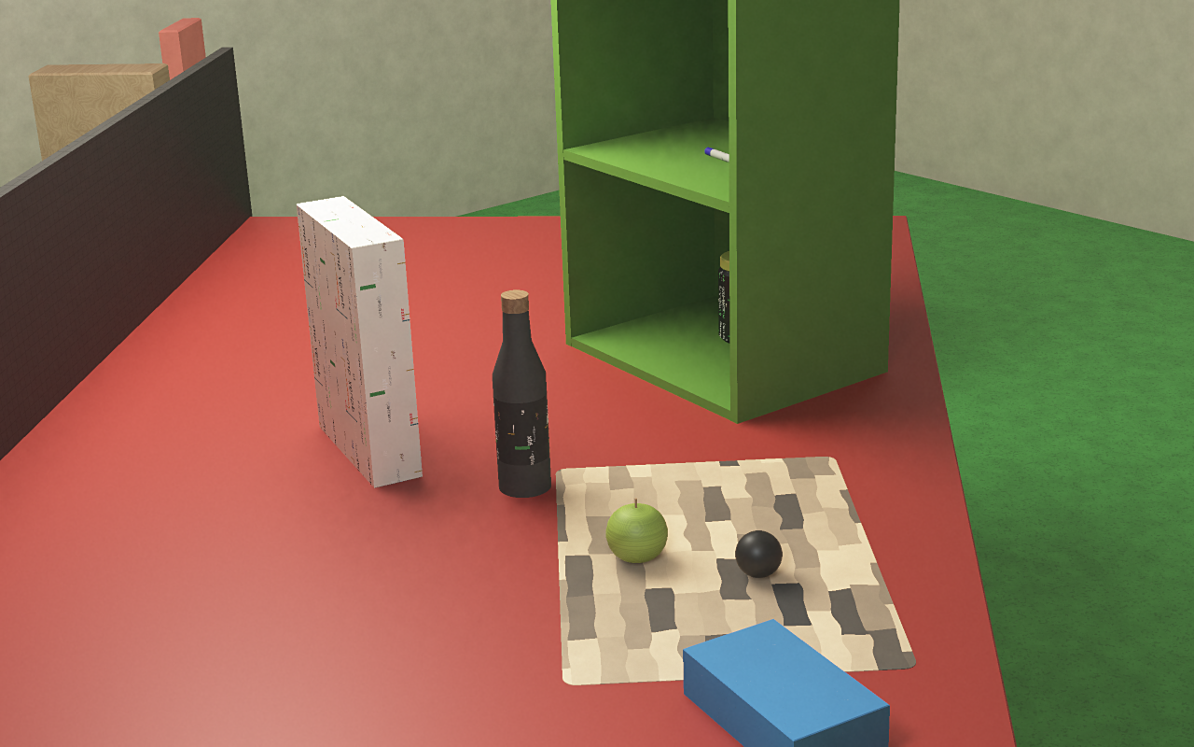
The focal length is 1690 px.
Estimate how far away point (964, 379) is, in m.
4.064
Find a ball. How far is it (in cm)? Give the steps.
Location: (758, 554)
Edges: (735, 554), (782, 554)
Size in pixels = 782 - 735 = 47 px
Actual size ≈ 4.6 cm
Depth = focal length · actual size / size in pixels = 1690 · 4.6 / 47 = 165.4 cm
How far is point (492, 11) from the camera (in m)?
5.361
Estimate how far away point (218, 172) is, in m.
2.814
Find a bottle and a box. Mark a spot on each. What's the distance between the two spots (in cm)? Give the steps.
Bottle: pixel (520, 405), depth ≈ 185.9 cm
Box: pixel (361, 338), depth ≈ 186.9 cm
Difference in the image plane ≈ 19.1 cm
Depth difference = 186.9 - 185.9 = 1.0 cm
Distance = √(difference in the image plane² + depth difference²) = √(19.1² + 1.0²) = 19.1 cm
